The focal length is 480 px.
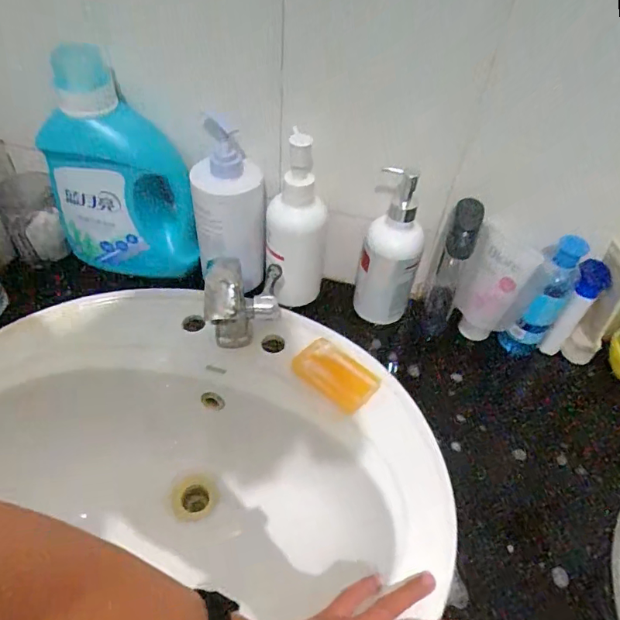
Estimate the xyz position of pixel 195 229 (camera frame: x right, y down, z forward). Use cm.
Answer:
(-14.3, -10.0, 60.6)

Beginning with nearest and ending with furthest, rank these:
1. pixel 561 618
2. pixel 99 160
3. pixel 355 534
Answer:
pixel 561 618, pixel 355 534, pixel 99 160

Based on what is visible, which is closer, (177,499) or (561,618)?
(561,618)

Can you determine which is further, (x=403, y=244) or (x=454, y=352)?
(x=454, y=352)

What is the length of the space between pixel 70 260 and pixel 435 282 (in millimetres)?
497

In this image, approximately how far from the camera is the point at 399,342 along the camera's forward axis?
2.015ft

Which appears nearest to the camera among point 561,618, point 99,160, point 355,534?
point 561,618

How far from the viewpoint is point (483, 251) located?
0.554 metres

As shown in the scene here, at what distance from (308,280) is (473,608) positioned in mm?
420

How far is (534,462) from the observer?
0.507m

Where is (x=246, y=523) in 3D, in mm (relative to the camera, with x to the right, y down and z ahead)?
(-76, 256, 581)

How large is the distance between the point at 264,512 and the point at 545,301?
0.403 meters

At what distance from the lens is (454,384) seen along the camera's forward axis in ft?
1.881

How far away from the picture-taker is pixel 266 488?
0.581m

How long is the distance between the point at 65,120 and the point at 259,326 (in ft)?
1.019

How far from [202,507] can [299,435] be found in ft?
0.530

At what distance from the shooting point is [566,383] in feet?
1.896

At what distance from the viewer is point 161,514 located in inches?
23.36

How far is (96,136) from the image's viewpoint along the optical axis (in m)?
0.551

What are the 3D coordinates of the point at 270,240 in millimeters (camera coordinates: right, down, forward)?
(-46, -82, 571)

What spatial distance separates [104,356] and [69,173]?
0.217 meters

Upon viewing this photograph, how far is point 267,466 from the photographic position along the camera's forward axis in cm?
58.2
